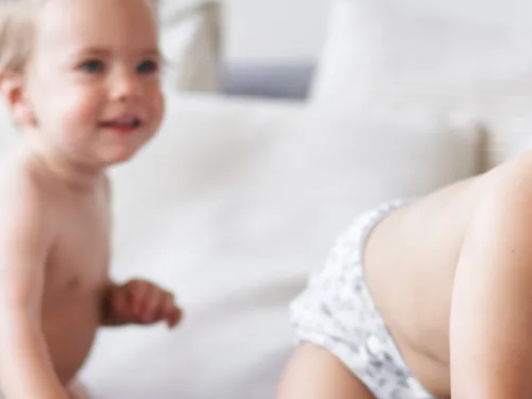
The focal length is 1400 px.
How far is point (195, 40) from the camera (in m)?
2.064
